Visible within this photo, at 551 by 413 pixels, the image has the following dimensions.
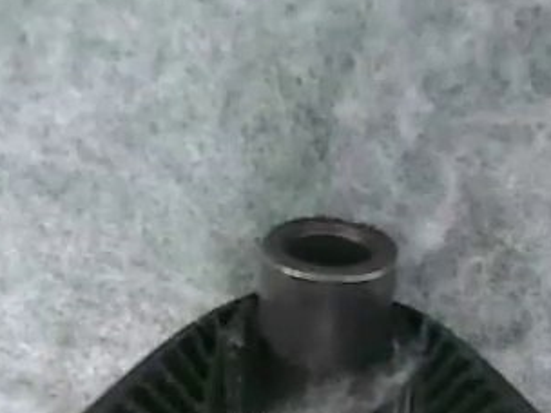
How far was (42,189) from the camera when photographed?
0.123 m

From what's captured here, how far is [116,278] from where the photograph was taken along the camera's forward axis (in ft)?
0.414

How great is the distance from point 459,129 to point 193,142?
0.037 metres

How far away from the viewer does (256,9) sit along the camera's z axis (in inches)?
4.31

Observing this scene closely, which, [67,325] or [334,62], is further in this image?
[67,325]

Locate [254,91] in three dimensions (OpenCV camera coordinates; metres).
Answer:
(-0.003, -0.016, 0.113)

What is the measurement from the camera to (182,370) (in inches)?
4.29

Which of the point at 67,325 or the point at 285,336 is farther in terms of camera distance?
the point at 67,325

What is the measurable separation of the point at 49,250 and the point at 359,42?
56 millimetres

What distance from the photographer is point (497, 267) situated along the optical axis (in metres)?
0.117

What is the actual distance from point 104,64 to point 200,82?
0.043 feet

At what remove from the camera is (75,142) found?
0.120 metres

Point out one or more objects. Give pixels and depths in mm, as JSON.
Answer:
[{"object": "black sleeve", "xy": [323, 287], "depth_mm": 102}]

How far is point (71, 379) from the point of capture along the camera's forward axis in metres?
0.134

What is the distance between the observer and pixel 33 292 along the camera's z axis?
12.9cm

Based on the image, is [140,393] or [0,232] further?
[0,232]

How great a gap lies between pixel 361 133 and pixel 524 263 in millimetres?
31

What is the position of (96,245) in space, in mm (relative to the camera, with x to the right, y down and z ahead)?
(-26, 6, 125)
